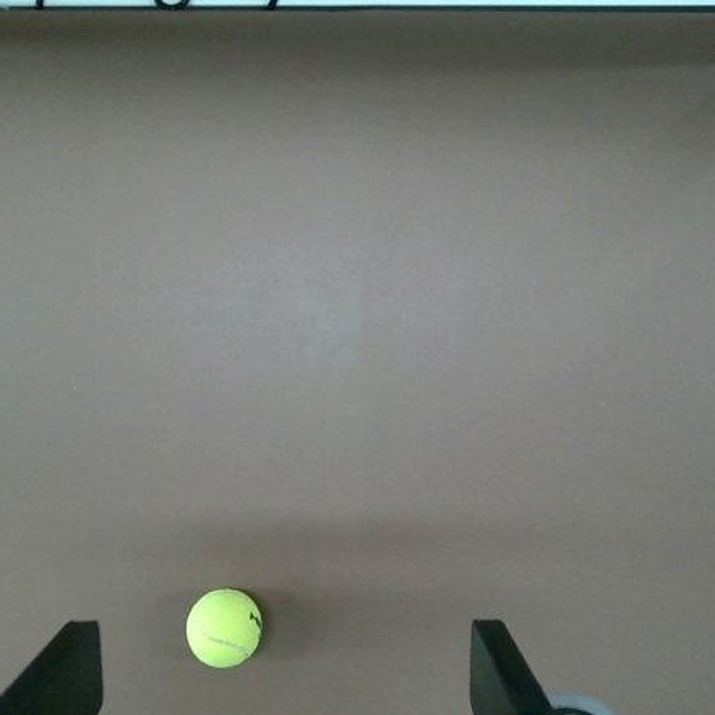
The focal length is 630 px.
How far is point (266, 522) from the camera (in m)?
0.58
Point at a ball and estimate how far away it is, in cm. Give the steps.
Position in the image: (226, 628)
Endpoints: (224, 589), (224, 668)
Span in the image = 668 − 589 = 79 px
True span ≈ 6.4 cm
Depth = focal length × true span / span in the image = 630 × 6.4 / 79 = 51.0 cm
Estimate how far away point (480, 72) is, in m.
0.57
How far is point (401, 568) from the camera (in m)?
0.57
